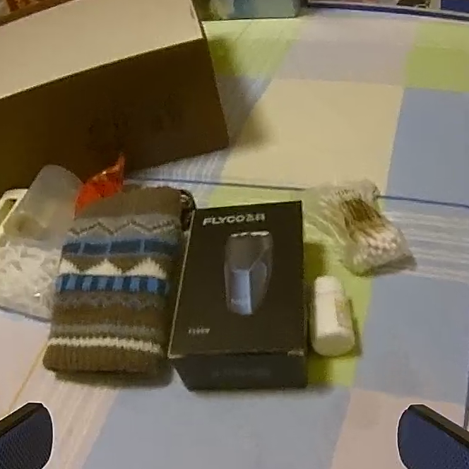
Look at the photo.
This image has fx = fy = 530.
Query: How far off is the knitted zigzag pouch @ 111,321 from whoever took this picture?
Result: 343mm
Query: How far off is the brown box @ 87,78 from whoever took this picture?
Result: 405mm
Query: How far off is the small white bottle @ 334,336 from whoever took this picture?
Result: 316mm
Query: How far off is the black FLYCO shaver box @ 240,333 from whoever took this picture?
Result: 303mm
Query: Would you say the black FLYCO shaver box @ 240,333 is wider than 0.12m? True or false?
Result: false
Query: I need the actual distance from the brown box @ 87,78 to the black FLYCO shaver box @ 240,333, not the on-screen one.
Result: 255mm
